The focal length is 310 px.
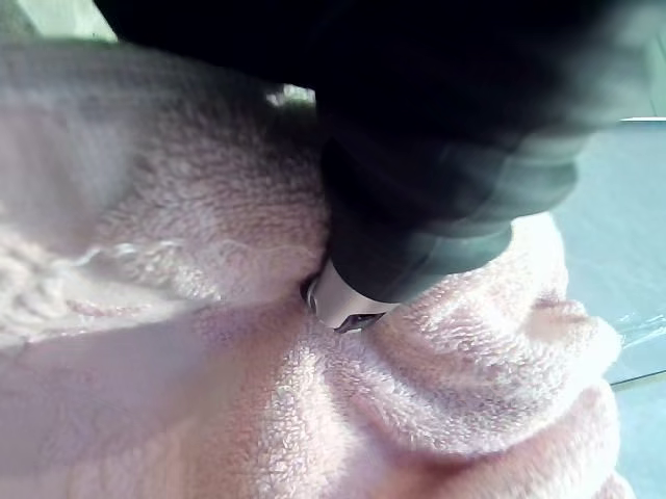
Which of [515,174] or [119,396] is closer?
[515,174]

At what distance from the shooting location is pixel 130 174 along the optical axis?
80 mm

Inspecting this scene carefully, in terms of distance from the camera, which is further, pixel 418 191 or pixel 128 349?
pixel 128 349

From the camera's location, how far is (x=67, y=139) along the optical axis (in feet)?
0.249

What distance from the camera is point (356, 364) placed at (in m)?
0.097

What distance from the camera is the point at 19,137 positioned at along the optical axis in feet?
0.238

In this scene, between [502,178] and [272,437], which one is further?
[272,437]

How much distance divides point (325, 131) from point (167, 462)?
0.117m

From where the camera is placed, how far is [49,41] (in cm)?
7.0

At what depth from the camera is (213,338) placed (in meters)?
0.112

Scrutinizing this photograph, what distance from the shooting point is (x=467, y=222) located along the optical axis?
0.064 metres

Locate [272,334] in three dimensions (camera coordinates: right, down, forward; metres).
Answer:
(-0.023, 0.025, 0.105)

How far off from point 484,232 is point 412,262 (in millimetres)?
17

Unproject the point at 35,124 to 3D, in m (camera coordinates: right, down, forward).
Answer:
(-0.071, -0.032, 0.073)

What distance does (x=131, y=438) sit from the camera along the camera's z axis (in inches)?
4.26

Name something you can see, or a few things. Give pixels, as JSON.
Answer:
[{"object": "cloth", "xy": [260, 395]}]

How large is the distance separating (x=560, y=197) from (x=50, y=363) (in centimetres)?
16.0
